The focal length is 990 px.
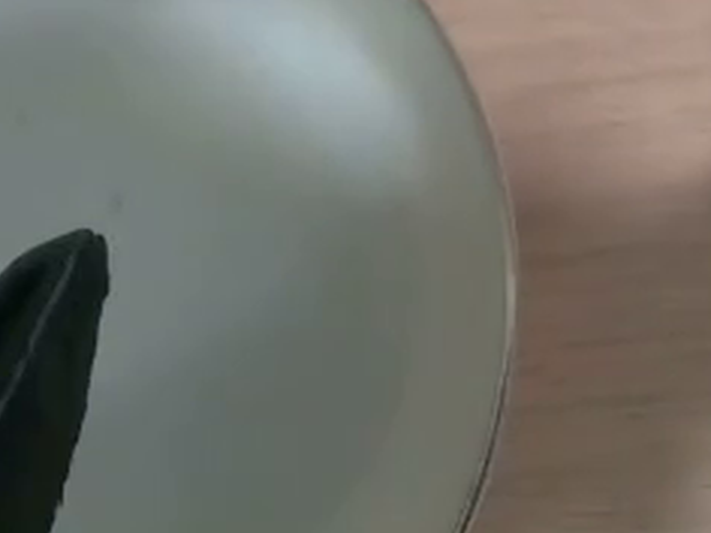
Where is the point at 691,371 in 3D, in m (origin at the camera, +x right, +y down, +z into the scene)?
(0.058, 0.018, 0.166)

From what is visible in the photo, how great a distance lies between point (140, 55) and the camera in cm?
17.1

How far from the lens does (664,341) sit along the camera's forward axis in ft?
0.55

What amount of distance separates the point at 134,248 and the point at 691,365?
0.10 meters

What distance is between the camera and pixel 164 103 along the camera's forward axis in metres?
0.17

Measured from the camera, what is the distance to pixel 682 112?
0.560 feet

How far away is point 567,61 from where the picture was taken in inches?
6.80

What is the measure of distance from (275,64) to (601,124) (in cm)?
5.8

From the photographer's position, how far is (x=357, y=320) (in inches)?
6.44

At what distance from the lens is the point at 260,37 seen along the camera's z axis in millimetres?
167

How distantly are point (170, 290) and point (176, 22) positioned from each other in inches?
1.82

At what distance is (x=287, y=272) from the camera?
16.7 centimetres

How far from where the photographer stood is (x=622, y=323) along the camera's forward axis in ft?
0.56

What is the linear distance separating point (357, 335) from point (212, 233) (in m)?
0.03

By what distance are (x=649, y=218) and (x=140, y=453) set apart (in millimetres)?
98

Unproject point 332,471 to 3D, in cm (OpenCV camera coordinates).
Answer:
(-0.4, 3.4, 16.1)

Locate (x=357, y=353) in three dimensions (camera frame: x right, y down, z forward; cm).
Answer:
(0.0, 1.5, 16.3)
